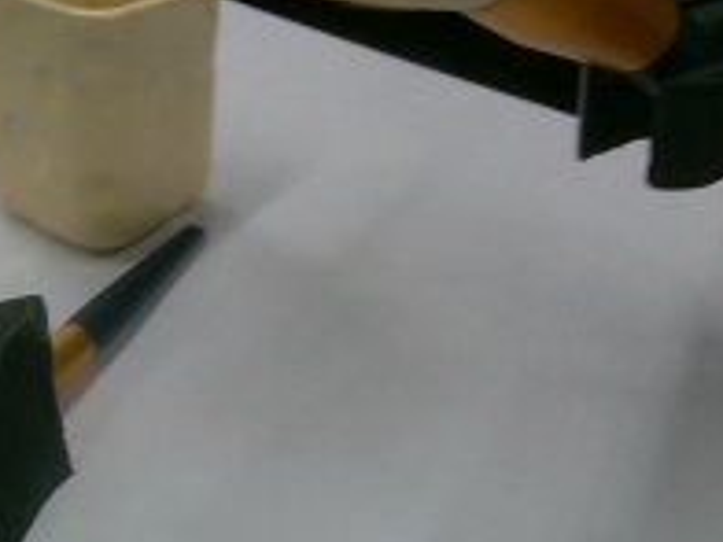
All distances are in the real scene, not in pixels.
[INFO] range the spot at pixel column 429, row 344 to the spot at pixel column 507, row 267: 8 cm
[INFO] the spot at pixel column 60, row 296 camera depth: 32 cm
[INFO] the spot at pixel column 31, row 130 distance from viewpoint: 31 cm
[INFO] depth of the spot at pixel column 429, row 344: 33 cm
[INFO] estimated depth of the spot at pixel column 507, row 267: 39 cm
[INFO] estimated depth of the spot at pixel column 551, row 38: 14 cm
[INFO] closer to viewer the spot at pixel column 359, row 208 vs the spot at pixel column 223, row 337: The spot at pixel column 223, row 337
